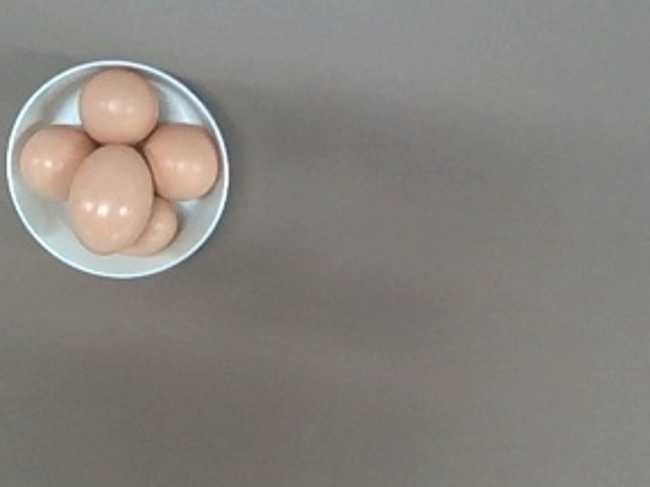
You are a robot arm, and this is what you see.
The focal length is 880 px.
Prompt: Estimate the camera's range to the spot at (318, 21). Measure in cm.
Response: Depth: 49.0 centimetres.

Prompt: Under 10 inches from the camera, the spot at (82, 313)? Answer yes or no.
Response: no

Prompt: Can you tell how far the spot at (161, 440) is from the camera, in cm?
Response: It's about 56.2 centimetres away.

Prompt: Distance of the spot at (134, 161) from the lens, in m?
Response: Roughly 0.447 metres from the viewpoint.

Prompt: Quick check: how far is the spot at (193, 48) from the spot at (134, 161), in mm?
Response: approx 84 millimetres

